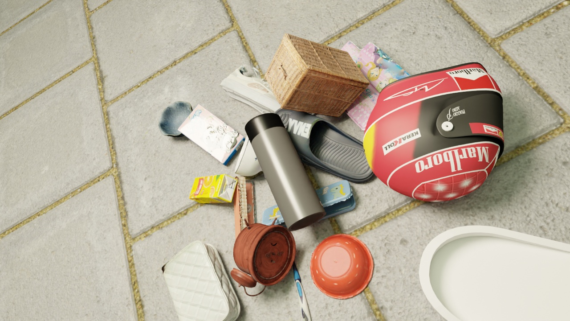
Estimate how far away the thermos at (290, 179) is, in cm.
84.6
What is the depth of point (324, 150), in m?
0.848
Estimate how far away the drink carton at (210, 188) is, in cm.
96.6
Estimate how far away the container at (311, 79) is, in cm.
88.1
